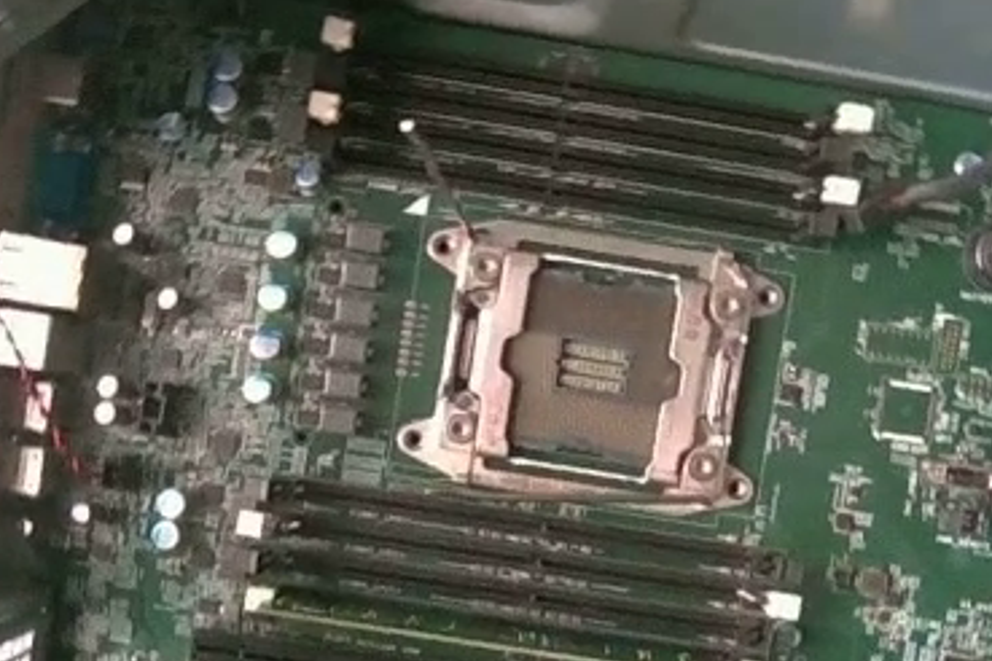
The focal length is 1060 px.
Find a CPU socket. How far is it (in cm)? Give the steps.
Position in the image: (592, 361)
Opposite edges: (448, 349), (739, 388)
Span in pixels = √((739 − 448)² + (388 − 349)²) = 294 px
Real span ≈ 8.3 cm
Distance = focal length × real span / span in pixels = 1060 × 8.3 / 294 = 29.9 cm
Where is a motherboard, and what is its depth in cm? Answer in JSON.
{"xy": [533, 423], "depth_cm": 30.3}
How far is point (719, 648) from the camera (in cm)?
30.4
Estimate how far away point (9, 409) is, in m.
0.288
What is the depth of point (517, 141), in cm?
30.0
